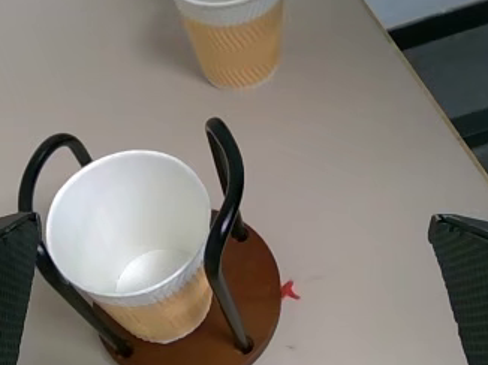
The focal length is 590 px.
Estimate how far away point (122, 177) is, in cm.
26.8
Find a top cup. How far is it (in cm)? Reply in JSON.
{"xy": [229, 5], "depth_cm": 32.4}
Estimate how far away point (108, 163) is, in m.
0.26
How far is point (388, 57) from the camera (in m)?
0.38
